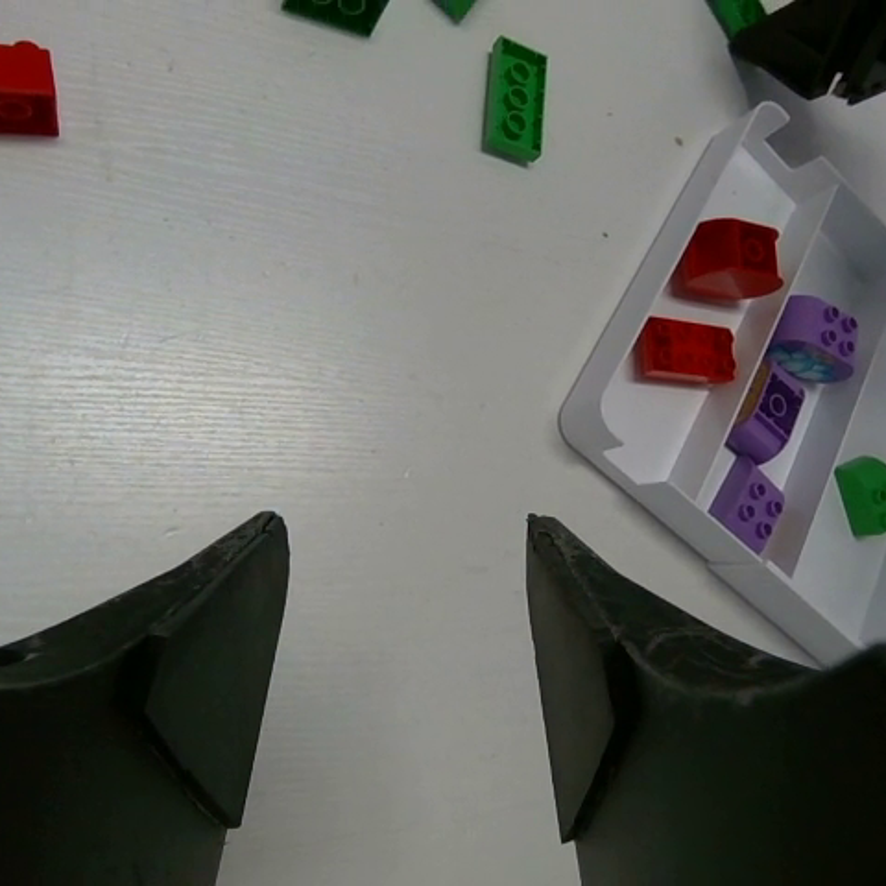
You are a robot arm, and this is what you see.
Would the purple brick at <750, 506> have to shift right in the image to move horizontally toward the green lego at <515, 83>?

no

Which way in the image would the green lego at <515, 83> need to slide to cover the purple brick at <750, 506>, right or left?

right

